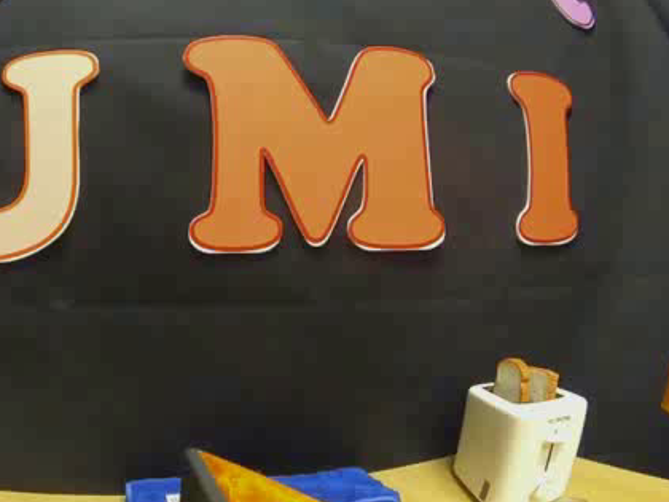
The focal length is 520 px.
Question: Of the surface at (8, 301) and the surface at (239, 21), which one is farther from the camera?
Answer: the surface at (239, 21)

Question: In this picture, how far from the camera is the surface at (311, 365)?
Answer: roughly 66.2 cm

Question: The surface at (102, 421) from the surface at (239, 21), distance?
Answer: roughly 64.1 cm

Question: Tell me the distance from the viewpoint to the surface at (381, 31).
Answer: roughly 71.1 cm

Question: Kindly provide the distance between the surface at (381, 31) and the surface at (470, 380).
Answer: roughly 57.6 cm

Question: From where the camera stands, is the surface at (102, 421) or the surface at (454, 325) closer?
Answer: the surface at (102, 421)

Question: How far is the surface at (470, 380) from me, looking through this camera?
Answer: roughly 74.2 cm

